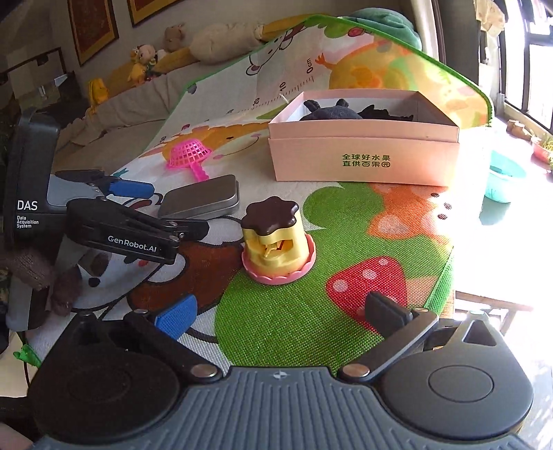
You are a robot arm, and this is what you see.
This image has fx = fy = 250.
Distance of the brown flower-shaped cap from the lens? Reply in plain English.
Depth: 16.1cm.

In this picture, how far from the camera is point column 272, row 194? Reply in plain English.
Roughly 26.6cm from the viewpoint.

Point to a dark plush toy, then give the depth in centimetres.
column 332, row 112, 24.9cm

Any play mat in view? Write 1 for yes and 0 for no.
1

